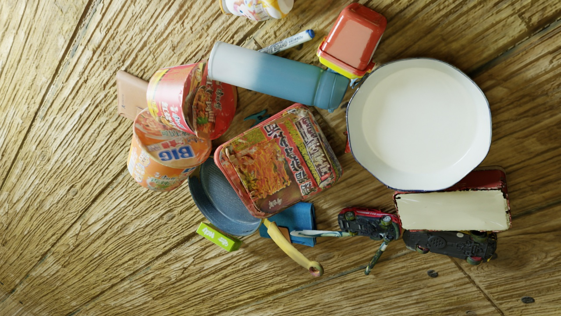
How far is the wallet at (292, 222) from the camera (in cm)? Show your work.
Edge pixels: (258, 228), (316, 228)
True size parallel to the image plane ≈ 12.3 cm
Size in the image = 316 - 258 = 58 px
Focal length ≈ 400 px
Depth = focal length × true size / size in the image = 400 × 12.3 / 58 = 84.8 cm
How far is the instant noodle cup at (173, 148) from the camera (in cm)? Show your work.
Edge pixels: (134, 120), (207, 157)
True size parallel to the image plane ≈ 16.2 cm
Size in the image = √((207 - 134)² + (157 - 120)²) = 82 px
Depth = focal length × true size / size in the image = 400 × 16.2 / 82 = 79.0 cm
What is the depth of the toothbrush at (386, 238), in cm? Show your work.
Edge pixels: (385, 215), (368, 275)
True size parallel to the image plane ≈ 12.5 cm
Size in the image = √((385 - 368)² + (275 - 215)²) = 62 px
Depth = focal length × true size / size in the image = 400 × 12.5 / 62 = 80.6 cm
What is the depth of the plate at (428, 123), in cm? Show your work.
Edge pixels: (346, 123), (492, 123)
True size parallel to the image plane ≈ 21.8 cm
Size in the image = 492 - 346 = 146 px
Depth = focal length × true size / size in the image = 400 × 21.8 / 146 = 59.7 cm
